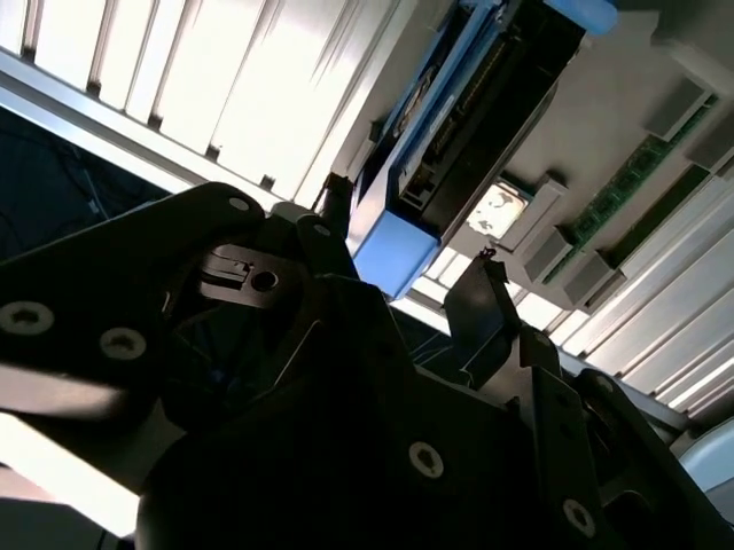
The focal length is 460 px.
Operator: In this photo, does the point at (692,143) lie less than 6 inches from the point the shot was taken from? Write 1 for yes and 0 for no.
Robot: 0
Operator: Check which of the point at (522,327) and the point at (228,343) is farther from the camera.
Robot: point at (228,343)
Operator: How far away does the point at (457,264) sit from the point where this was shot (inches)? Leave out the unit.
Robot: 12.8
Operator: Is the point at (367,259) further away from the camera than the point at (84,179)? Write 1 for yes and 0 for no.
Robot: 0
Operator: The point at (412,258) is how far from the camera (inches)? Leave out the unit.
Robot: 5.7
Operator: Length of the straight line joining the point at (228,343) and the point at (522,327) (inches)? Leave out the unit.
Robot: 53.3
